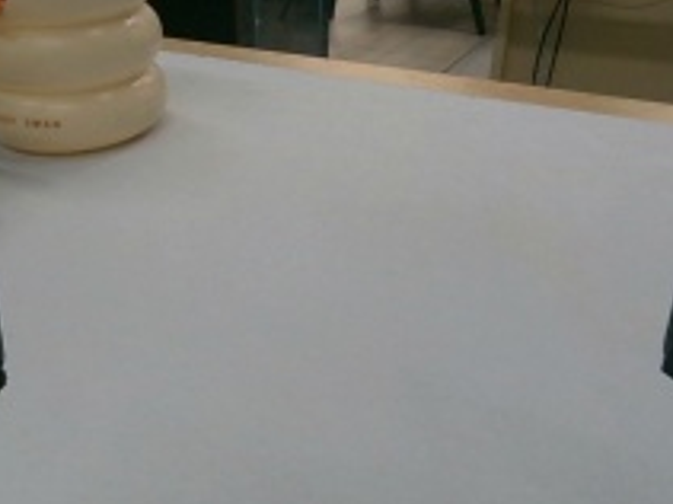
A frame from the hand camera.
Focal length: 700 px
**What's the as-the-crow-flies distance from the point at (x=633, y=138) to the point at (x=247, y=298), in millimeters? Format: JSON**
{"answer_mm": 244}

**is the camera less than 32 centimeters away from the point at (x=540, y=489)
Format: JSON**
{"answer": true}

